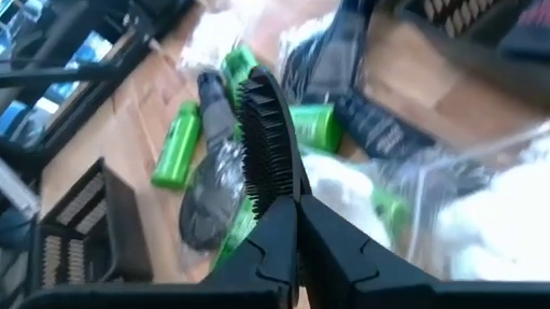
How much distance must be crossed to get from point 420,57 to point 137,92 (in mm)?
423

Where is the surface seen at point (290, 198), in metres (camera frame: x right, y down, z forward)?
(0.004, 0.013, 0.103)

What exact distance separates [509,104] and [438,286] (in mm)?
219

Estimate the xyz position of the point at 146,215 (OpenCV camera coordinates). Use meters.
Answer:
(-0.135, 0.064, 0.365)

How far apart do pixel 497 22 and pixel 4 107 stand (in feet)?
3.107

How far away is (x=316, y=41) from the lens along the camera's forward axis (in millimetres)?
314

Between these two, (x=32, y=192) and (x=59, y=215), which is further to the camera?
(x=32, y=192)

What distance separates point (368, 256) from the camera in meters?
0.067

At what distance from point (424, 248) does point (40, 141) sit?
673 mm

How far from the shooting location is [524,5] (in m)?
0.230

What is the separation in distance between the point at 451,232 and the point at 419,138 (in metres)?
0.064

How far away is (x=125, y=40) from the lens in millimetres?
669

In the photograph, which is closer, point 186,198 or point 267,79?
point 267,79

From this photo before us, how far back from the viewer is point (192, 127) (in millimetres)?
366

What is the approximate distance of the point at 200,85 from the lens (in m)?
0.378

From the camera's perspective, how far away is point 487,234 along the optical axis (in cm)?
16.5

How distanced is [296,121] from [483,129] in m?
0.124

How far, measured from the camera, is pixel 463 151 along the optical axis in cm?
21.2

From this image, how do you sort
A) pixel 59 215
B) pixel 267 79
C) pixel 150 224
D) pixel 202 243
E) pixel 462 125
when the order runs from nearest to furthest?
pixel 267 79, pixel 462 125, pixel 202 243, pixel 150 224, pixel 59 215

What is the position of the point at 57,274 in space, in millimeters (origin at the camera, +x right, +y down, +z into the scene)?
(-219, 120, 347)

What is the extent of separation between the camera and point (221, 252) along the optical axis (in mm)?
250

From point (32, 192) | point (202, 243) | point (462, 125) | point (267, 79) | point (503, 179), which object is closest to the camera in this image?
point (267, 79)

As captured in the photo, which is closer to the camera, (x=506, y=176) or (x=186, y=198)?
(x=506, y=176)
